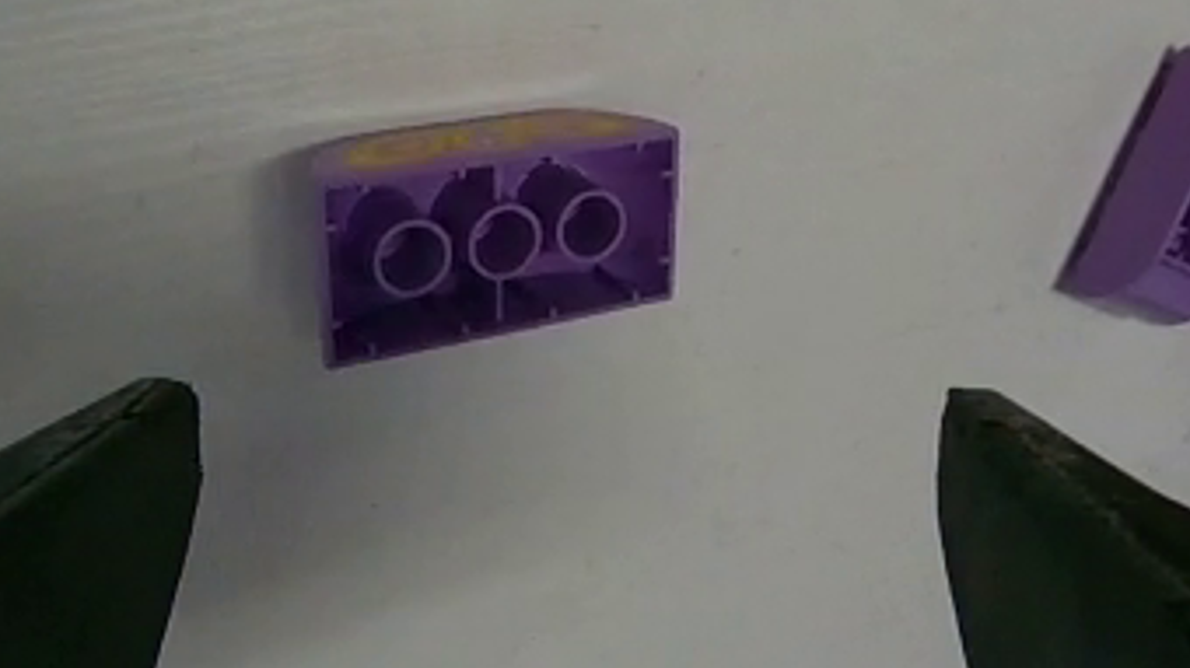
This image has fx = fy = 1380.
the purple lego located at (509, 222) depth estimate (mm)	225
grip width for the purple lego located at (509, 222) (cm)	3
